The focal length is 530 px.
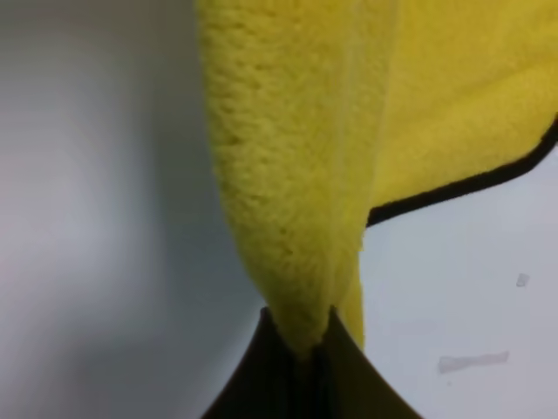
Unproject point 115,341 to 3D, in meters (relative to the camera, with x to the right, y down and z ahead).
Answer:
(-0.076, 0.061, 0.247)

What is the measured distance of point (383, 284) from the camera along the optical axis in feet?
0.89

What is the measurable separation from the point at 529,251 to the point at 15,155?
24.9 centimetres

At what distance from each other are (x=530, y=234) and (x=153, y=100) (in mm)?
200

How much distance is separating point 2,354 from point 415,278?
0.20 metres

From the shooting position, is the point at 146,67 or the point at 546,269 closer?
the point at 146,67

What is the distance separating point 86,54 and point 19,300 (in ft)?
0.36

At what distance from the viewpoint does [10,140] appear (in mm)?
207

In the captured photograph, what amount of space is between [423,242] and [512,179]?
0.05 m

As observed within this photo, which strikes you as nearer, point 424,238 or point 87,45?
point 87,45

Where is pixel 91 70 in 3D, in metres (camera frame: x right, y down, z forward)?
(-0.072, -0.053, 0.204)

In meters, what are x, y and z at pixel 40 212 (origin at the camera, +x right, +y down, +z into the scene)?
(-0.099, 0.001, 0.220)

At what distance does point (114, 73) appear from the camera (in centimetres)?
20.6

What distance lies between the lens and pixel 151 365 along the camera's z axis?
0.26 metres

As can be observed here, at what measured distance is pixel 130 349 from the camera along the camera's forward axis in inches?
9.84

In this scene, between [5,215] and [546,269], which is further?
[546,269]

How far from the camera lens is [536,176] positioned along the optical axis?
266 mm

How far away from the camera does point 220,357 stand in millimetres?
261

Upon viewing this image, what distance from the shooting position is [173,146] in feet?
0.72

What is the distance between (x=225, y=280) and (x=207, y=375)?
0.177 feet

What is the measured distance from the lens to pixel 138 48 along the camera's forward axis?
0.671 feet
